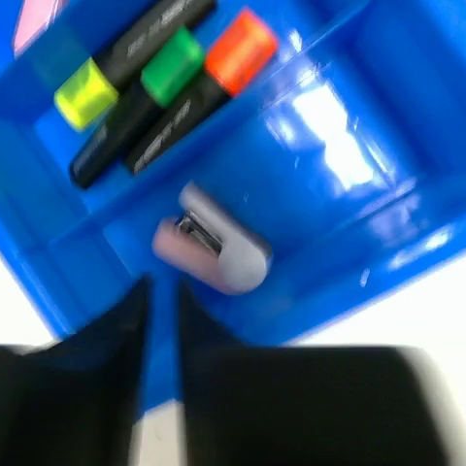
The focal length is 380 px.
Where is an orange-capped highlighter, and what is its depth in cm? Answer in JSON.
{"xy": [247, 46], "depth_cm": 19.4}
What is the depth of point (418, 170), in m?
0.193
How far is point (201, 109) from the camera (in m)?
0.204
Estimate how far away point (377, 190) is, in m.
0.200
